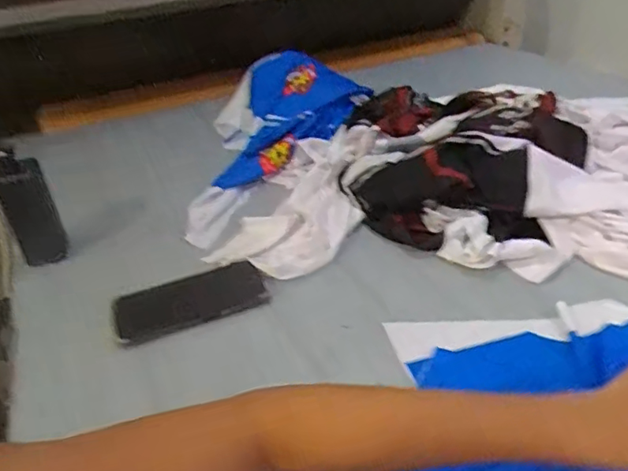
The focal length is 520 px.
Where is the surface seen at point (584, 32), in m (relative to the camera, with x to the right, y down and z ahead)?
(0.771, -0.579, 1.476)

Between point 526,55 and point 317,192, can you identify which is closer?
point 317,192

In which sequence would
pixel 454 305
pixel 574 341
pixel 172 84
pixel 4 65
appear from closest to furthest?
pixel 574 341, pixel 454 305, pixel 4 65, pixel 172 84

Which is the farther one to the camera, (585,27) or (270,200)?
(585,27)

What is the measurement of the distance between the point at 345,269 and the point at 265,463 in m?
0.355

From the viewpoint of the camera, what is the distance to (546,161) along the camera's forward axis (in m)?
0.694

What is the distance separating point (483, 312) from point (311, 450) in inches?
12.87

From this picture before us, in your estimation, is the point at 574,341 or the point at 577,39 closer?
the point at 574,341

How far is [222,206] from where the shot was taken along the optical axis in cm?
78.5

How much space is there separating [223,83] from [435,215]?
2.533ft

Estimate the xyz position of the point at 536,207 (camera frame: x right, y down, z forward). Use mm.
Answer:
(278, -35, 645)

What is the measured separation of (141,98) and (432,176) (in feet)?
2.944

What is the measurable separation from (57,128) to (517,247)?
3.581ft

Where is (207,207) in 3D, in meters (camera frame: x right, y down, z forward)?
(-0.163, -0.042, 0.788)

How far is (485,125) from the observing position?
752 millimetres

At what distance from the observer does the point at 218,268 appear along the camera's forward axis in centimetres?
64.4

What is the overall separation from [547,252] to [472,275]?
0.099 meters

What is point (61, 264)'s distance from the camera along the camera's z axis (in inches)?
27.89

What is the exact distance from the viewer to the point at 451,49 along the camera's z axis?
144.6 cm

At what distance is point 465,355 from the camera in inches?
20.03

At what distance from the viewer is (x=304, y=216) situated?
71.8 centimetres

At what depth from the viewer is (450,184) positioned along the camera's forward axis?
2.204 ft

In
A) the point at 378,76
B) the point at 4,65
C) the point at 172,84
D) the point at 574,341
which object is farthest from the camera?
the point at 378,76
